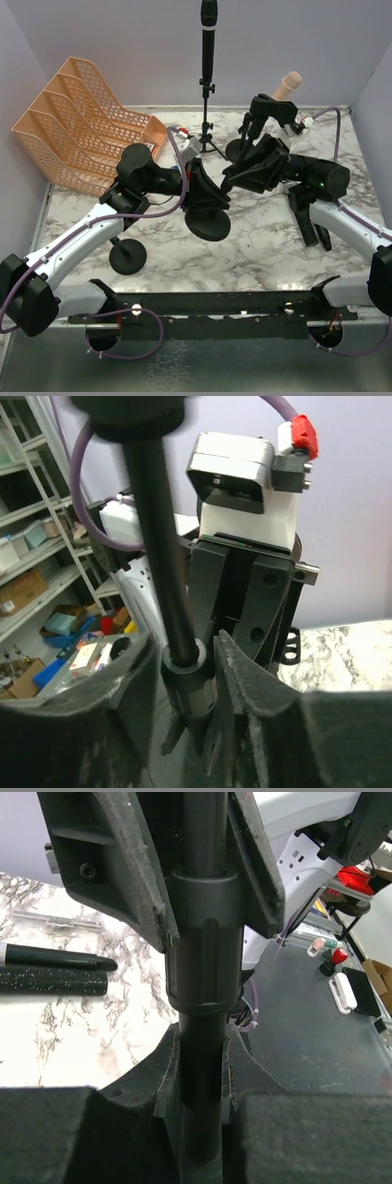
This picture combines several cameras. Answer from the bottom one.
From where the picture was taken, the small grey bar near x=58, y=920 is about twenty-four inches away.
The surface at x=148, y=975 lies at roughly twenty-four inches from the camera.
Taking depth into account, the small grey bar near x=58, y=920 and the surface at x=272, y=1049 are eighteen inches apart.
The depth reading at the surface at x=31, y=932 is twenty-three inches.
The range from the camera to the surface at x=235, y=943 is four inches.
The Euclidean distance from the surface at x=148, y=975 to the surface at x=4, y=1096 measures twenty-three inches.
